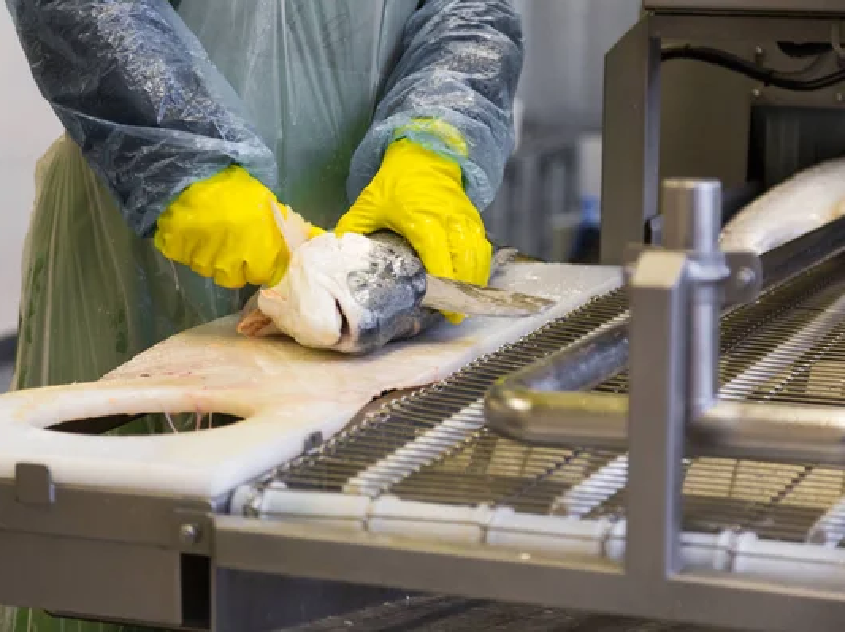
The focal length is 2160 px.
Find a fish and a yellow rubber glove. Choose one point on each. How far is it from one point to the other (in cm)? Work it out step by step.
Fish: pixel (368, 293), depth ~ 210.9 cm
Yellow rubber glove: pixel (425, 211), depth ~ 225.1 cm
Gap in the image plane ~ 10.6 cm
Depth gap = 225.1 - 210.9 = 14.2 cm
Total distance = sqrt(gap in the image plane**2 + depth gap**2) = sqrt(10.6**2 + 14.2**2) = 17.7 cm
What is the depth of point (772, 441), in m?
1.519
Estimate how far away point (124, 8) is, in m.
2.221
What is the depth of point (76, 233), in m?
2.464
